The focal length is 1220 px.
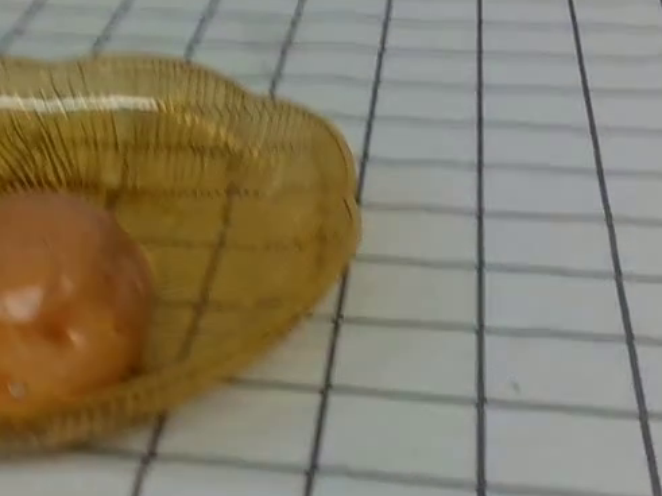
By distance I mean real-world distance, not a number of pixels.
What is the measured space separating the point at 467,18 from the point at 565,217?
214 mm

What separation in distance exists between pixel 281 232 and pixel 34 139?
0.12 meters

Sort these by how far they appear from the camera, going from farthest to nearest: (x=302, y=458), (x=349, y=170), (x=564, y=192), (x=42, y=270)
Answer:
(x=564, y=192)
(x=349, y=170)
(x=302, y=458)
(x=42, y=270)

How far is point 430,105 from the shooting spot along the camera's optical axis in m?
0.57

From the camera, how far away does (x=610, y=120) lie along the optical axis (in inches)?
22.05

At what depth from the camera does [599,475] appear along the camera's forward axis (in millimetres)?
355

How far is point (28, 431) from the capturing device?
31.8 centimetres

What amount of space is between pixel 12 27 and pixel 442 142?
25.5 cm

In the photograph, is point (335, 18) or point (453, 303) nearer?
point (453, 303)

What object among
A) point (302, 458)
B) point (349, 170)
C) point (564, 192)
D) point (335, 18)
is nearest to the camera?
point (302, 458)

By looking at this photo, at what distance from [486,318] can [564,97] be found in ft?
0.63

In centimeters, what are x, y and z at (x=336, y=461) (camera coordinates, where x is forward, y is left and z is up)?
(35.5, -0.2, -6.2)

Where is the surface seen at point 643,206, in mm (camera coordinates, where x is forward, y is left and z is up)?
(493, -122, 16)

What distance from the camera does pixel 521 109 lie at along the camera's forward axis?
1.870ft

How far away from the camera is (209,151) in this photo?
0.49 m

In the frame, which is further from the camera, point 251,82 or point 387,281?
point 251,82

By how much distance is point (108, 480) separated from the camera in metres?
0.34

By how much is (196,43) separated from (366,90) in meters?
0.10

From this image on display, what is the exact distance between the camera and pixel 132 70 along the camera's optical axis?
503mm

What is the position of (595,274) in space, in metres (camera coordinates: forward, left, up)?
(0.449, -0.094, -0.010)

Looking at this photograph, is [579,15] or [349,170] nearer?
[349,170]

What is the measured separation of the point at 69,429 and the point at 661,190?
0.28 metres

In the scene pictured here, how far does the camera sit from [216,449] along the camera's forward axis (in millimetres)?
357
